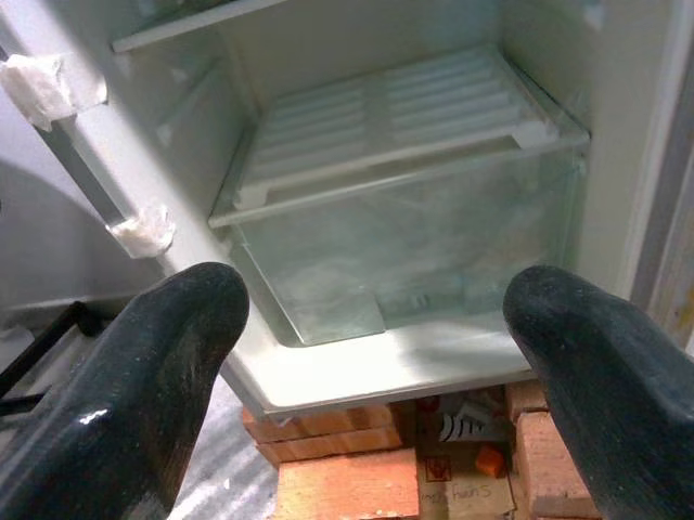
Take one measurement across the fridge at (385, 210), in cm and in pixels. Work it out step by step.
Physical size ≈ 44.3 cm
Endpoints: (97, 210), (663, 210)
Size in the image = 663 - 97 = 566 px
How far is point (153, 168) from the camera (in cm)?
38.0
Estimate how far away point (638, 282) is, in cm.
39.0
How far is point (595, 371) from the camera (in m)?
0.070
